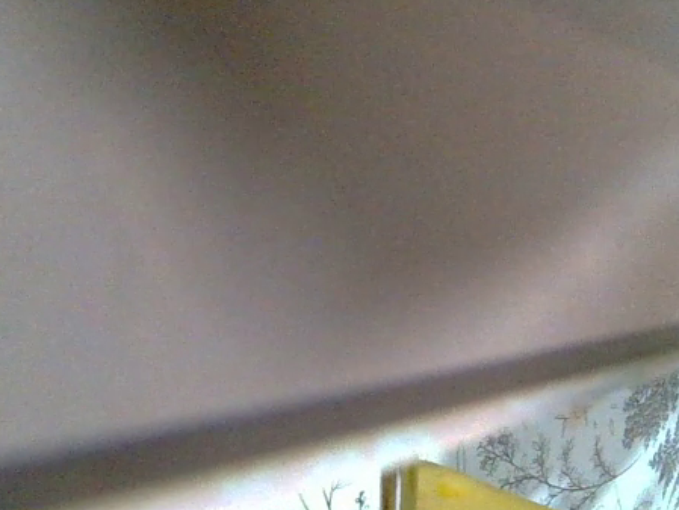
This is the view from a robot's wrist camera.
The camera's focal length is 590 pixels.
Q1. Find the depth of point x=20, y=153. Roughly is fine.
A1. 9 cm.

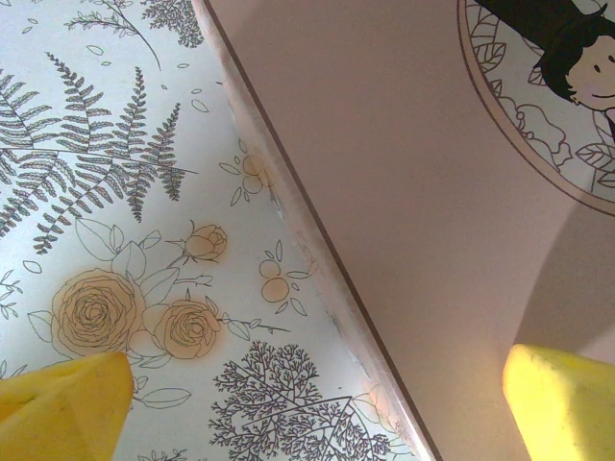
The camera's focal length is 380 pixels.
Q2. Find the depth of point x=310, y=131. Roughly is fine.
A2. 10 cm.

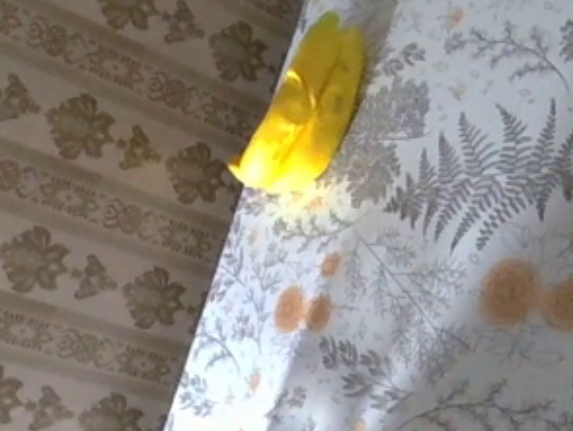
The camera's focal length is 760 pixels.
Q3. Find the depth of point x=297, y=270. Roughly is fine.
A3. 64 cm.

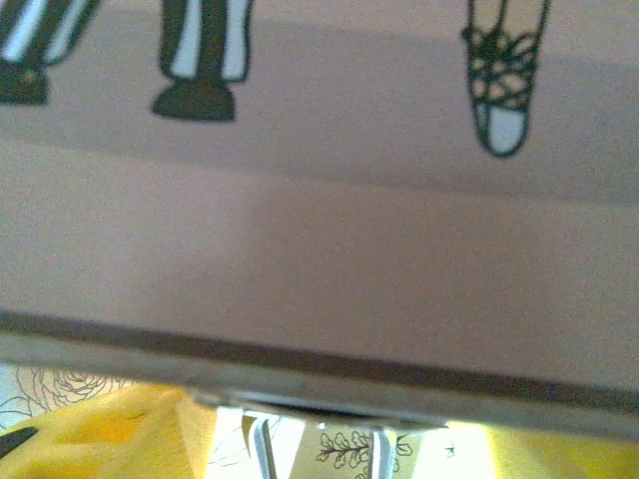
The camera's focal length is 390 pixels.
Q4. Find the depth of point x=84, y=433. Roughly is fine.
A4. 7 cm.

